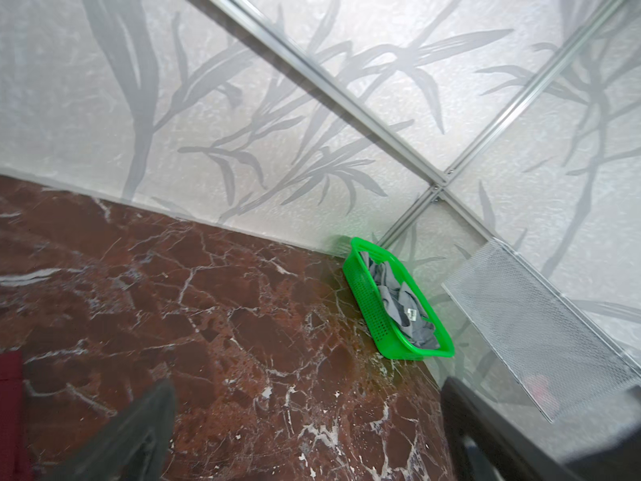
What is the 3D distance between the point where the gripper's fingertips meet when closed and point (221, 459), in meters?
0.344

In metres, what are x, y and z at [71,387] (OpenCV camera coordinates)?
(-0.283, 0.156, 0.292)

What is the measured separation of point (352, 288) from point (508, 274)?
0.411 m

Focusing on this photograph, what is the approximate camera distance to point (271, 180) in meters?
0.672

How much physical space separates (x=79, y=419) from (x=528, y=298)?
34.92 inches

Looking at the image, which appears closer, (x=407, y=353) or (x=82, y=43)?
(x=82, y=43)

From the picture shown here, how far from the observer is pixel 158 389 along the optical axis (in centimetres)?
8.4

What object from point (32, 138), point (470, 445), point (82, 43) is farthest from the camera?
point (32, 138)

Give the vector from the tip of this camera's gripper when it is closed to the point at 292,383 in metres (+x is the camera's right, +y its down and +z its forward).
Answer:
(-0.046, 0.189, 0.387)

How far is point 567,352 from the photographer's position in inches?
24.78

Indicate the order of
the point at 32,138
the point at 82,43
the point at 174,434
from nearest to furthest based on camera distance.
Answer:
the point at 174,434 < the point at 82,43 < the point at 32,138

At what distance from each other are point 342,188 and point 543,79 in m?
0.616

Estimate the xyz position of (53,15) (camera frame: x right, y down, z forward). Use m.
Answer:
(-0.362, -0.284, 0.346)

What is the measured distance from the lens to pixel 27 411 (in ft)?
0.852

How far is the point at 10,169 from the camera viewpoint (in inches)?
16.45

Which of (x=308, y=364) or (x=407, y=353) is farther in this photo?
(x=407, y=353)

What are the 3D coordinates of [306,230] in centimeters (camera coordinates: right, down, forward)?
(-4.7, -3.0, 84.5)

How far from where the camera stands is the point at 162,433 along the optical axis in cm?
8.5

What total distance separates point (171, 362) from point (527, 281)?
80.7 centimetres

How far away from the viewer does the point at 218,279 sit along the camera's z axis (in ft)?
1.757

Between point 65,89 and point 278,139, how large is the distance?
364 millimetres

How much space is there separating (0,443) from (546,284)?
37.06 inches

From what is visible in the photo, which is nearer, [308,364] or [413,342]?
[308,364]

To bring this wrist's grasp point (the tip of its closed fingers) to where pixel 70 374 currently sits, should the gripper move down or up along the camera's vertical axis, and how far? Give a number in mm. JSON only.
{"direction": "down", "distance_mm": 95}

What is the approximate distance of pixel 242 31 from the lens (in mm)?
447

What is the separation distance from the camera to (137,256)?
1.494 feet

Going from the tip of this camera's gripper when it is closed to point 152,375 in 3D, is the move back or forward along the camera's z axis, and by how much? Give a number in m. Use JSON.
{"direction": "forward", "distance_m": 0.257}
